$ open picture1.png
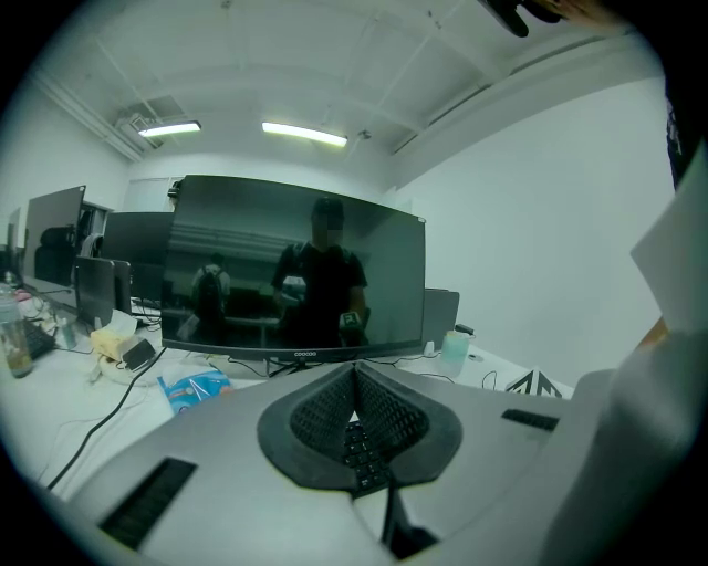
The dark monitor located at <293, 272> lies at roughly 0.329 m from the camera.
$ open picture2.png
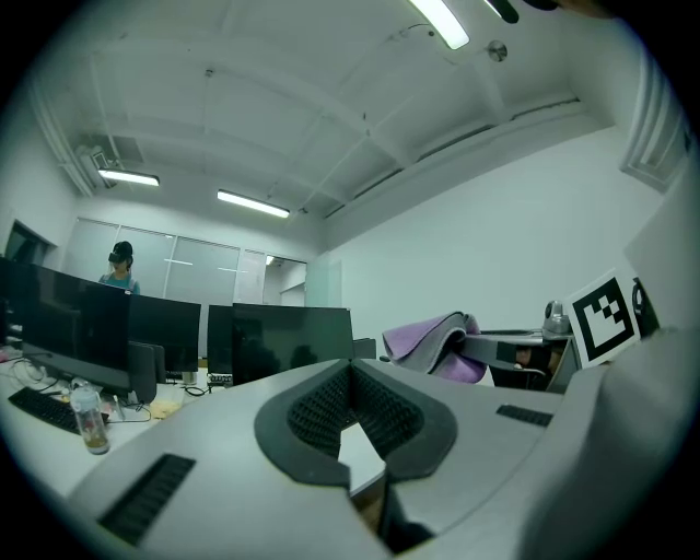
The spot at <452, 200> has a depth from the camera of 1.836 m.
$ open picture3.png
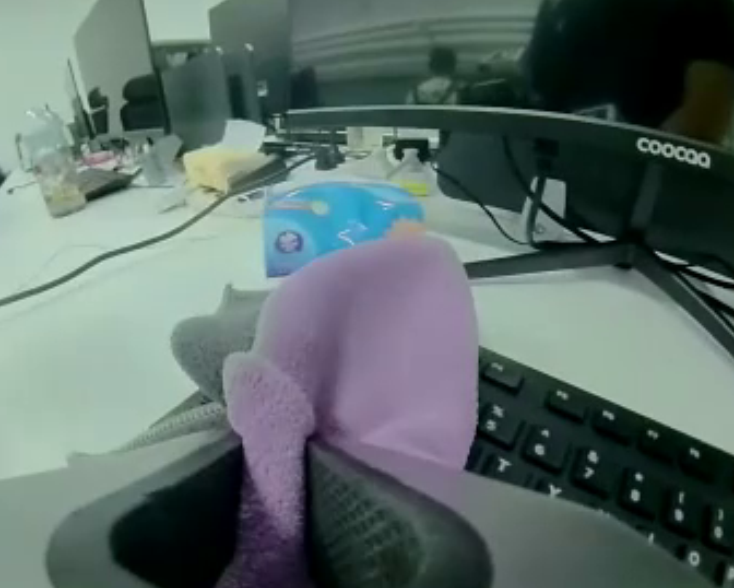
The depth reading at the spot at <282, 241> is 0.256 m.
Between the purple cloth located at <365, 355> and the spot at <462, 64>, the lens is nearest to the purple cloth located at <365, 355>.
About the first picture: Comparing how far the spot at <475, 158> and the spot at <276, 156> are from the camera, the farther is the spot at <276, 156>.
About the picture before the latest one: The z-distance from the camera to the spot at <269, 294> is 3.585 m.
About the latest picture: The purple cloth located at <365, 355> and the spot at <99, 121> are 1.250 m apart.
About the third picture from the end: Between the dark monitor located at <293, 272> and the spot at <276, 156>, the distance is 3.395 m.
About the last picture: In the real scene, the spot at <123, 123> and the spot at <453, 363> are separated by 0.979 m, point to point.
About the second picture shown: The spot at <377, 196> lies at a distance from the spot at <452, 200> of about 1.504 m.
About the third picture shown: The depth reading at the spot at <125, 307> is 0.225 m.
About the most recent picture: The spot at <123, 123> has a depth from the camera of 0.659 m.
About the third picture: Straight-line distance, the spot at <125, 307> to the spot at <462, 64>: 0.321 m.
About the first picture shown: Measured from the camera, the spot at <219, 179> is 0.268 m away.
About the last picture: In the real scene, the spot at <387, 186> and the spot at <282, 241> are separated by 0.114 m, point to point.
